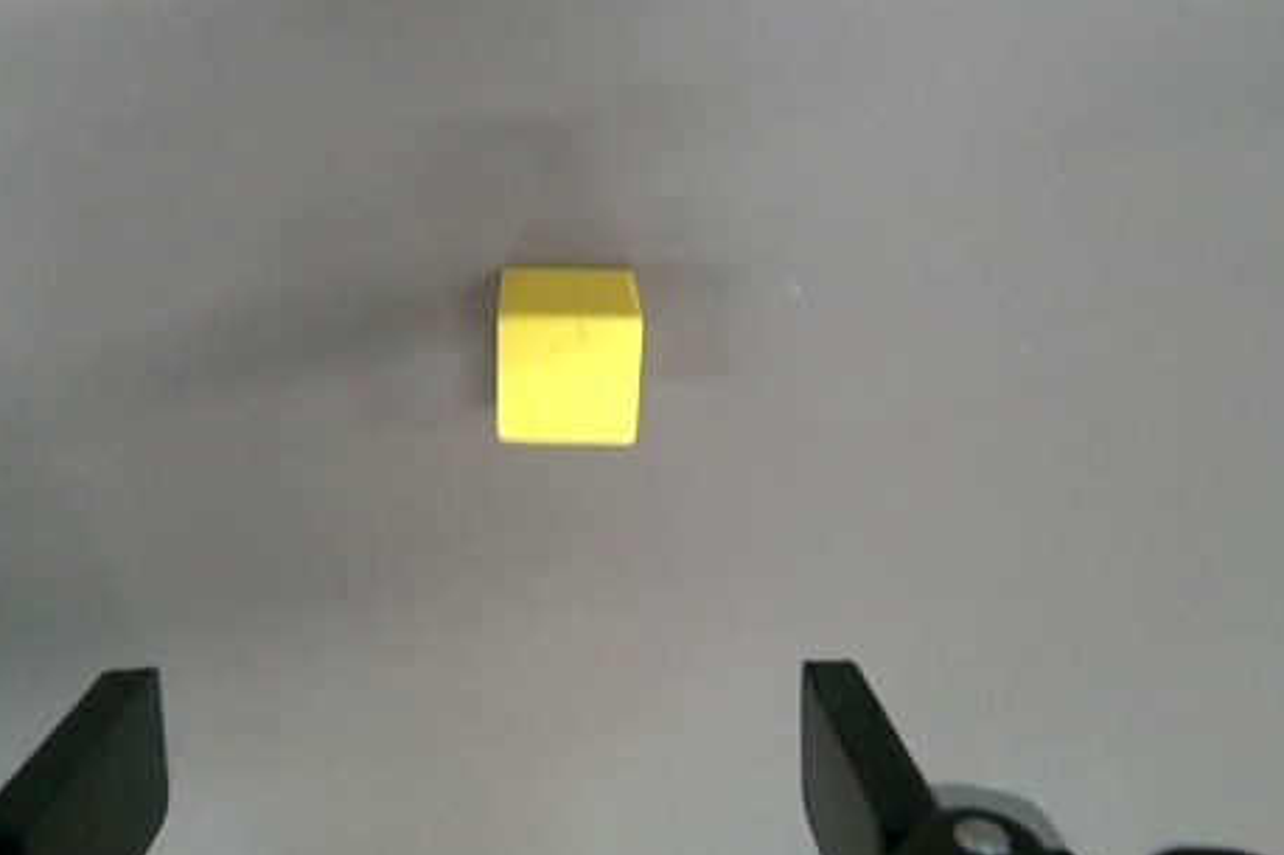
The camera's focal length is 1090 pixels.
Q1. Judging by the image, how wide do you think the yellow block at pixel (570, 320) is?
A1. 5.0 centimetres

